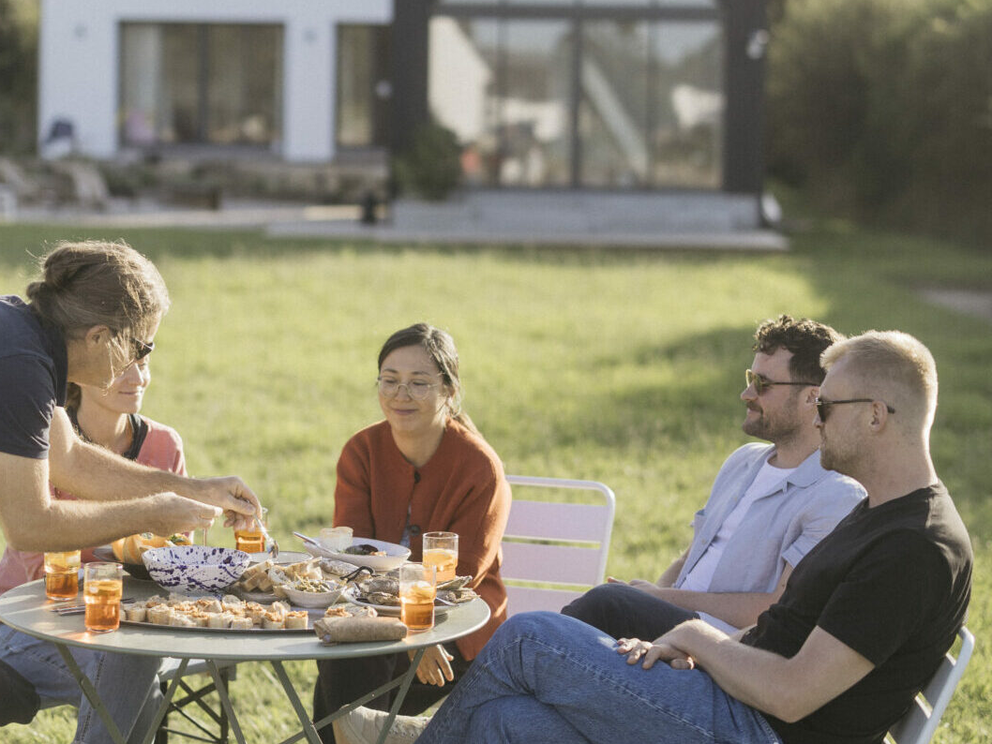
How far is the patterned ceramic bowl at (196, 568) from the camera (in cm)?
348.6
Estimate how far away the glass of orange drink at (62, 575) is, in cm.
342.6
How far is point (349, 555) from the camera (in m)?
3.69
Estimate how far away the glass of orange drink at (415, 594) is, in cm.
320.3
